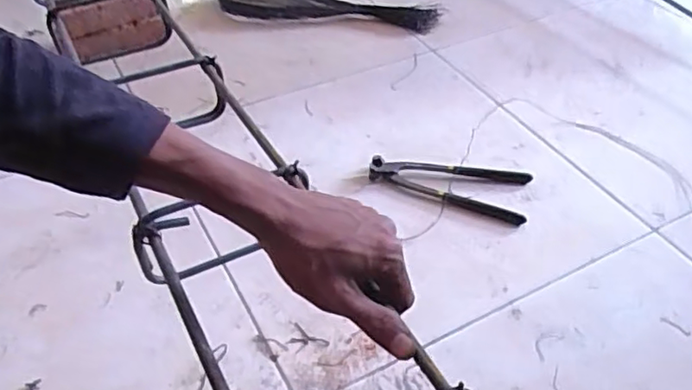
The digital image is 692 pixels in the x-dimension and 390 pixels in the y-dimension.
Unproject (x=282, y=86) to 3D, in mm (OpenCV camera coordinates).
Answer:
(-100, -174, 982)

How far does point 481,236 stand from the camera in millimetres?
764

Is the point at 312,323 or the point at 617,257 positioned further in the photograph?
the point at 617,257

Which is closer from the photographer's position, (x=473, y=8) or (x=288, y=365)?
(x=288, y=365)

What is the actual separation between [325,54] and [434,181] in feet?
1.164

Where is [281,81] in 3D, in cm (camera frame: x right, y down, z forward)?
(-10.4, -18.3, 99.2)

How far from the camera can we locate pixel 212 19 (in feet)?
3.550

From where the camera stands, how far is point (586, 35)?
1.118 m

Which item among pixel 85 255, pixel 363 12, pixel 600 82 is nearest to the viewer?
pixel 85 255

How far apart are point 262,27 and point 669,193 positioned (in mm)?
707

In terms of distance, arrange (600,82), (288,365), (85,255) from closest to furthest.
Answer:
1. (288,365)
2. (85,255)
3. (600,82)

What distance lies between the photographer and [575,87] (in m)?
0.983

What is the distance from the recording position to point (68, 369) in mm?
617

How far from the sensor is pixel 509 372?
623 millimetres

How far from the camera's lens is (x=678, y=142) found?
872 mm

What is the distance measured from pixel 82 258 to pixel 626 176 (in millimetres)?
713

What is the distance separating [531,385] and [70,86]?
19.89 inches

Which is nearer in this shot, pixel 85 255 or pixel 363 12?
pixel 85 255

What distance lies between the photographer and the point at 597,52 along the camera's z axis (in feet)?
3.530

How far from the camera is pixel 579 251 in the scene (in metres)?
0.745

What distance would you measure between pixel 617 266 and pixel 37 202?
2.317 feet

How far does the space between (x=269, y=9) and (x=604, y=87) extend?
0.599 meters

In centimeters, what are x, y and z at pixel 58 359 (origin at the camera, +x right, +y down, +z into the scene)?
(-29.4, 16.8, 62.6)
